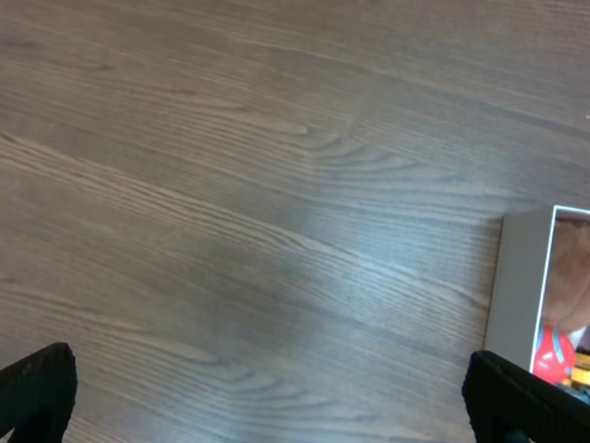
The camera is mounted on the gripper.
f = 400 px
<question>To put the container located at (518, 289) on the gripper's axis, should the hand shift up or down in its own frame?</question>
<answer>down</answer>
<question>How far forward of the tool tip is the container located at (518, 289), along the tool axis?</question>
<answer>24.9 centimeters</answer>
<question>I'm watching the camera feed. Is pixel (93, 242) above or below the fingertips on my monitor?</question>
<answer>above</answer>
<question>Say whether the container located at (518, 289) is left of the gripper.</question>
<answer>no</answer>
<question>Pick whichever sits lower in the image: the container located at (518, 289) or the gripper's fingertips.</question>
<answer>the gripper's fingertips</answer>
